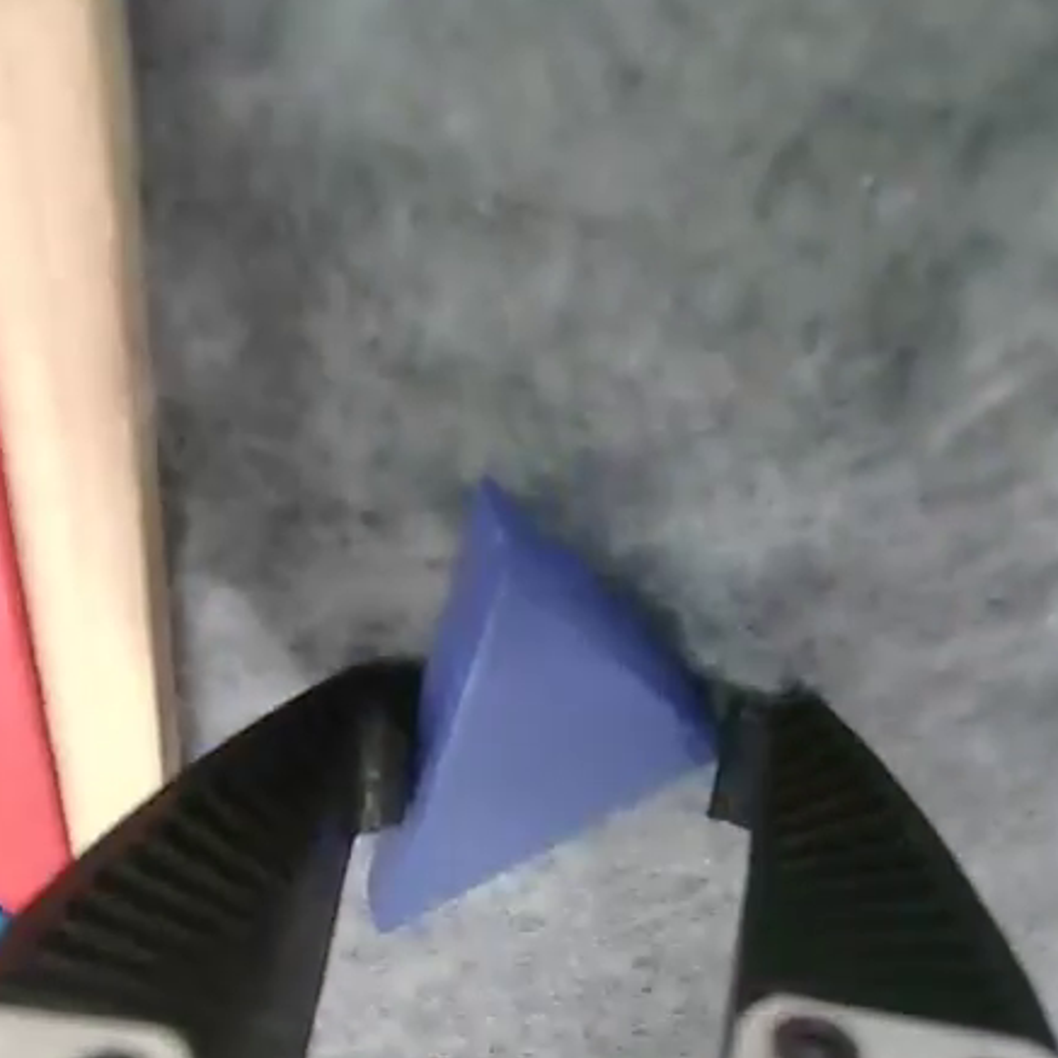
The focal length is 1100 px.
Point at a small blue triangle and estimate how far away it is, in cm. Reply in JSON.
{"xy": [560, 715], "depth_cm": 10.7}
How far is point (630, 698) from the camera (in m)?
0.108
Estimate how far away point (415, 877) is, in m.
0.120
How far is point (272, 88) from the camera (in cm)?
7.6
